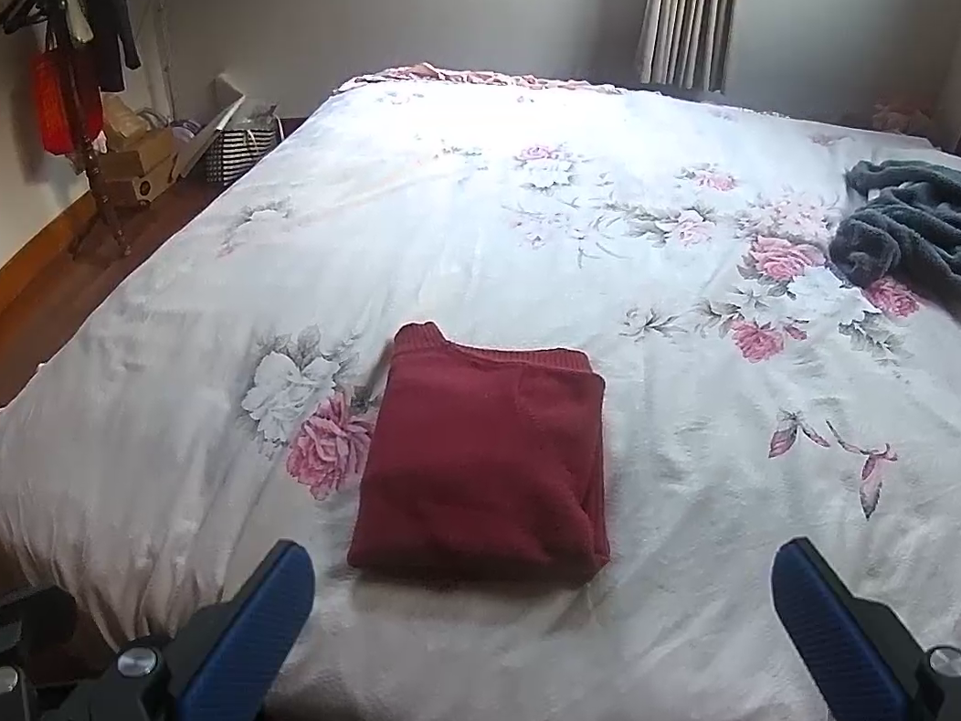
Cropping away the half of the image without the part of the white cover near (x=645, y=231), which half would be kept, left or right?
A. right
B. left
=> A
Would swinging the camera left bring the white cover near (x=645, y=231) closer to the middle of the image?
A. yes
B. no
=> B
